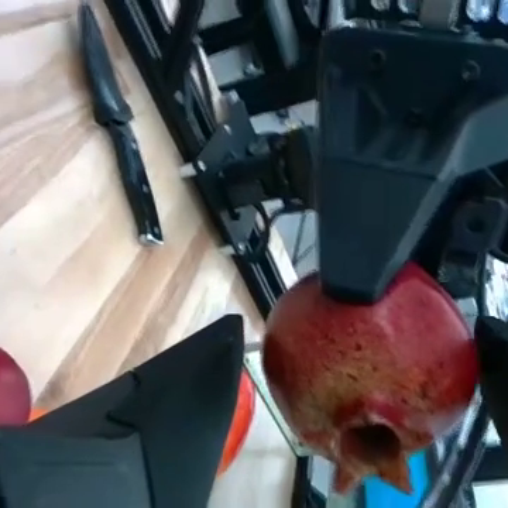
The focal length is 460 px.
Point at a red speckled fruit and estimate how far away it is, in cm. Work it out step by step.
Location: (370, 366)
Opposite edges: (309, 276), (428, 443)
Size in the image = sqrt((428 - 309)^2 + (443 - 276)^2) = 205 px
Actual size ≈ 4.0 cm
Depth = focal length * actual size / size in the image = 460 * 4.0 / 205 = 9.0 cm
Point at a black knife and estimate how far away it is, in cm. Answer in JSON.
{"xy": [113, 115], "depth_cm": 36.7}
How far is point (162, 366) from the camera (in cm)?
7.7
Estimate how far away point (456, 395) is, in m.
0.09
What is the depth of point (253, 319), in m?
0.59
